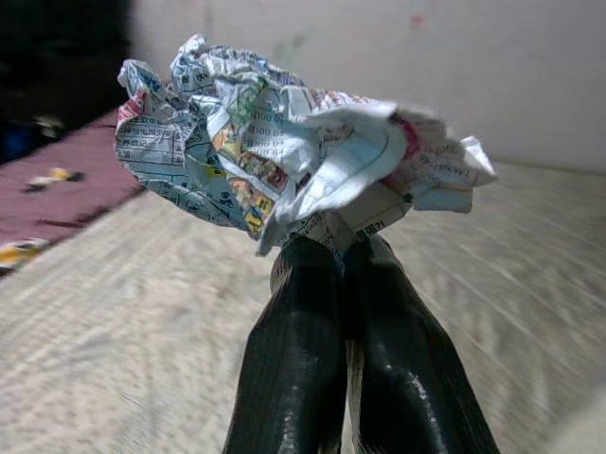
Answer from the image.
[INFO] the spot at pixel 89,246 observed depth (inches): 30.6
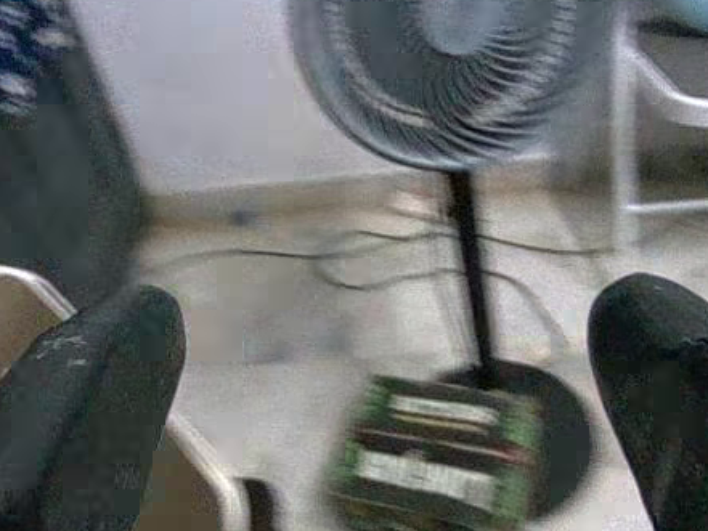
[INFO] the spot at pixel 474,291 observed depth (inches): 30.9
